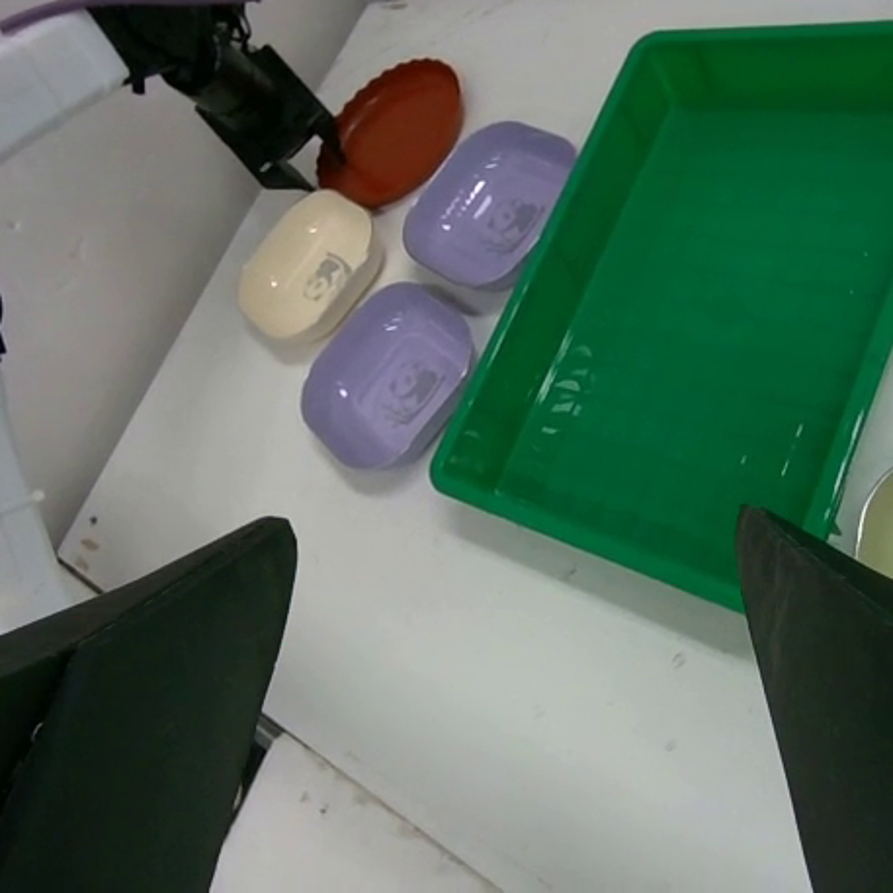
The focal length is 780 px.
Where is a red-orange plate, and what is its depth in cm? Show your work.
Pixel: (401, 126)
Opposite edges: (346, 195), (446, 65)
Size in the image = sqrt((446 - 346)^2 + (195 - 65)^2) = 164 px
Actual size: about 15.9 cm
Depth = focal length * actual size / size in the image = 780 * 15.9 / 164 = 75.6 cm
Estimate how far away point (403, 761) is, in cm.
49.3
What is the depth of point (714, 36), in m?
0.536
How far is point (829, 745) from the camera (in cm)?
10.2
